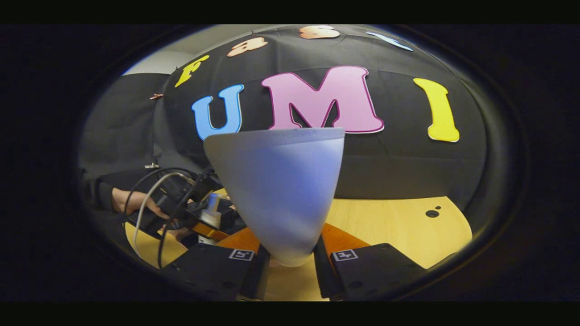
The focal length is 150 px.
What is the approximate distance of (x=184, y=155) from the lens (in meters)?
0.615

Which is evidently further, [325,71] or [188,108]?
[188,108]

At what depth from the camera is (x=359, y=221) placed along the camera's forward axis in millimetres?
358

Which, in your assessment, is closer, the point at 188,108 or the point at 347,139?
the point at 347,139

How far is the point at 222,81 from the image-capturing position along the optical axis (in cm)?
48.6

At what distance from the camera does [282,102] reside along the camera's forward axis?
0.440 m

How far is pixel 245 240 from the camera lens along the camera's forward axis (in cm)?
9.5

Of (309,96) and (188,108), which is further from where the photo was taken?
(188,108)

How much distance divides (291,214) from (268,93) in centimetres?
51.2

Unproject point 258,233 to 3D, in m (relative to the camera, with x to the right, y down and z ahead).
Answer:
(-0.019, 0.043, 0.072)

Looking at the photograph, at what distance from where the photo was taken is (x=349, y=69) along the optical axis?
1.084ft

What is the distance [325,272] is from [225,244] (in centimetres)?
7.3

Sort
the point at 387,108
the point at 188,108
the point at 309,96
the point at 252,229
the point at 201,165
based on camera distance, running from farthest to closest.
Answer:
the point at 201,165
the point at 188,108
the point at 309,96
the point at 387,108
the point at 252,229

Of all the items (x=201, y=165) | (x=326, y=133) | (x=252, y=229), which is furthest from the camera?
(x=201, y=165)

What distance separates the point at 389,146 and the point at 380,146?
1.24 inches

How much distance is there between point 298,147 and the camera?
47mm

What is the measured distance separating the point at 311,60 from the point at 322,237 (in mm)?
555

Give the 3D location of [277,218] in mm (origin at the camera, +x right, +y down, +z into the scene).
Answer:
(-6, 26, 61)

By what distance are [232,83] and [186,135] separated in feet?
1.214

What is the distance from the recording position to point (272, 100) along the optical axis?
451 millimetres

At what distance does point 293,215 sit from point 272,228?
0.015 meters

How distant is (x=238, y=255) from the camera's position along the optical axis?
0.067 meters

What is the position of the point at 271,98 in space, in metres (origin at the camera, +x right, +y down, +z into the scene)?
(-0.071, -0.272, 0.451)
